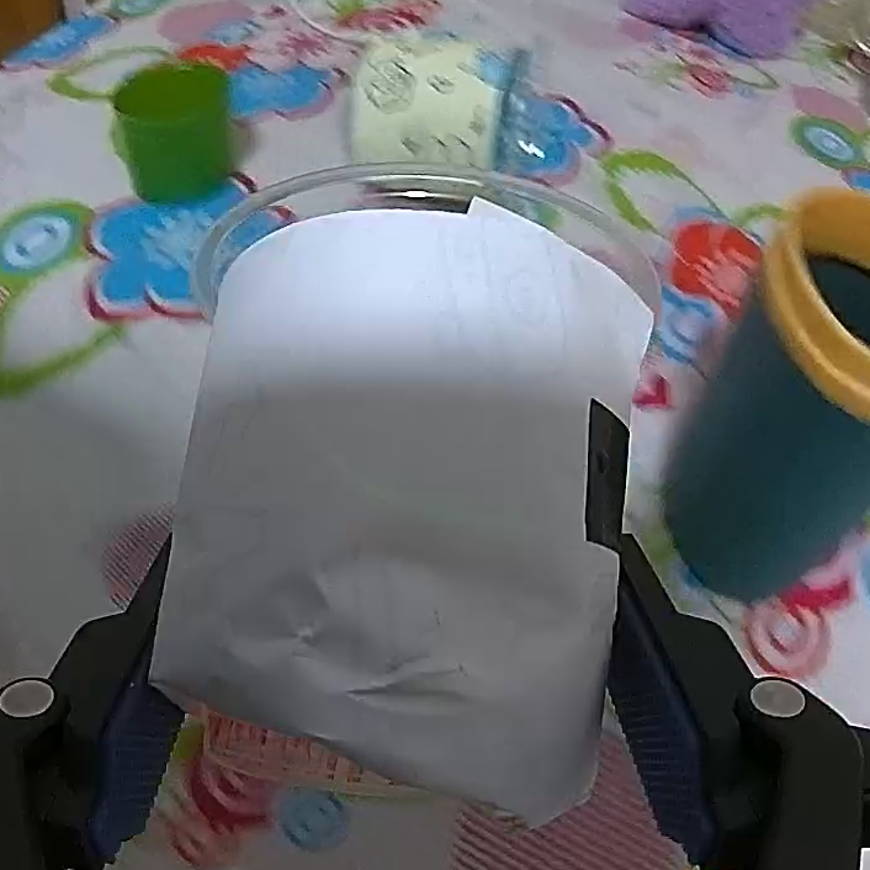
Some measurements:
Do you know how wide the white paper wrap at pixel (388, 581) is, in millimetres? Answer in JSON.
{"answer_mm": 49}

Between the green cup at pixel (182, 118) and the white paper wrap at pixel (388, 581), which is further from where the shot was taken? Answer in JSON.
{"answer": "green cup"}

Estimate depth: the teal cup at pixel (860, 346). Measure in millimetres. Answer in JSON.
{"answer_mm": 129}

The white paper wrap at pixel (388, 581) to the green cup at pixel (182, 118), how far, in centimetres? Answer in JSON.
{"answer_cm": 25.2}

